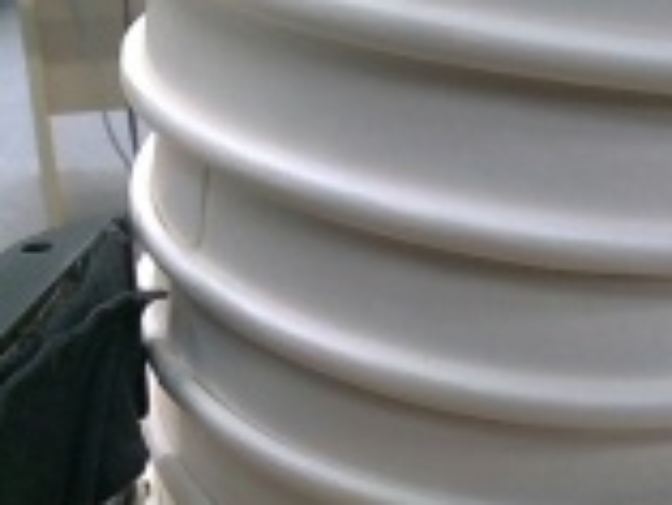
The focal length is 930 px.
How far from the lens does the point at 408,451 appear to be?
0.225 ft

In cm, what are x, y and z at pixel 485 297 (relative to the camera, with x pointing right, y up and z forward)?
(1.0, -0.3, 6.2)

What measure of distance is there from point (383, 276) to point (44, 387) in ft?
0.101

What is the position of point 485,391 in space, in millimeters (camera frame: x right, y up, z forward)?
(10, -10, 63)

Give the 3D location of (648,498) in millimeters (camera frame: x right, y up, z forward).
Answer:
(24, -19, 68)

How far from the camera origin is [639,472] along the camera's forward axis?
0.220 feet

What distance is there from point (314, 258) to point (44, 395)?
2.7 centimetres

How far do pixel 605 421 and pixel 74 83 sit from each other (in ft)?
5.132

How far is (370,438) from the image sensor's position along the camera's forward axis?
70mm

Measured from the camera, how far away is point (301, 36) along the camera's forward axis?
61mm

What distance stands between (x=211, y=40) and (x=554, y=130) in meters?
0.025

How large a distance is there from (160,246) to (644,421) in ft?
0.133

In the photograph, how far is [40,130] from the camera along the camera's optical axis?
62.55 inches

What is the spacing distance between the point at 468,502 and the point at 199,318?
2.6 cm

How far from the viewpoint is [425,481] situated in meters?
0.069

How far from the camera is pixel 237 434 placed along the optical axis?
0.248ft

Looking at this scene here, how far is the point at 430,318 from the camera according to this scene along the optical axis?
0.209ft

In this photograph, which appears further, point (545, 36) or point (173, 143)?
point (173, 143)

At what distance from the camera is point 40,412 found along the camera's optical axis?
77 millimetres
